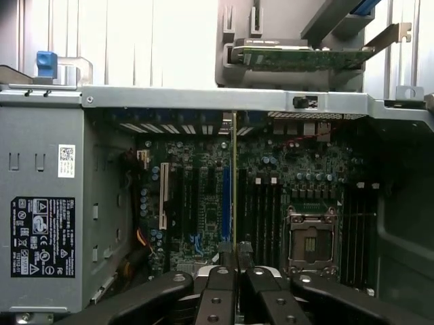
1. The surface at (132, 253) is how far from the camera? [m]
Approx. 0.294 meters
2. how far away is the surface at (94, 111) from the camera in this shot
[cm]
Approx. 22.6 centimeters
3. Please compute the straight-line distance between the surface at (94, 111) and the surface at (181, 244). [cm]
Approx. 20.9 centimeters
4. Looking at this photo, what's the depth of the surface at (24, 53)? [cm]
Approx. 36.4 centimeters
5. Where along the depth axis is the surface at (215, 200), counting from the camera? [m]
Approx. 0.359 meters
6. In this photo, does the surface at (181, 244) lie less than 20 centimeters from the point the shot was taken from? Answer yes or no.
No
